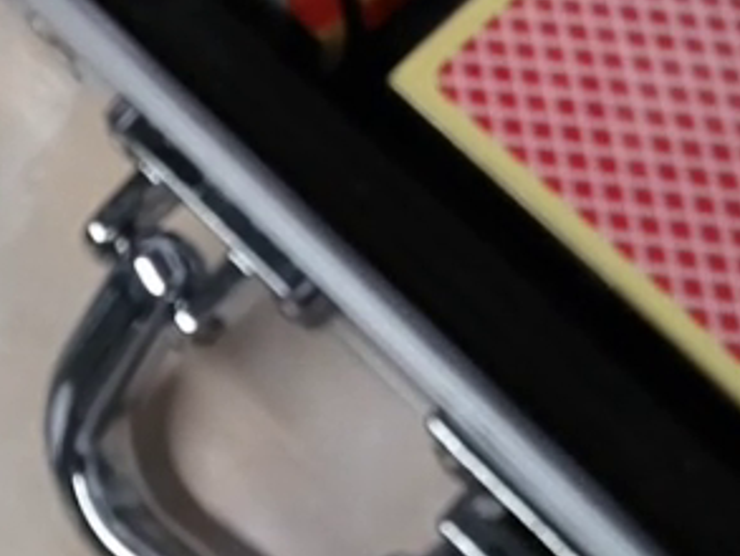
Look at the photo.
From where the picture was taken, the point at (473, 104) is about 0.14 m away.
From where the picture was taken, the point at (180, 173) is about 0.14 m away.
From where the picture was taken, the point at (268, 365) is about 0.16 m away.
From where the picture was taken, the point at (501, 150) is about 0.14 m away.
From where the picture was taken, the point at (402, 337) is about 0.13 m away.
From where the picture was taken, the point at (579, 114) is about 0.14 m away.
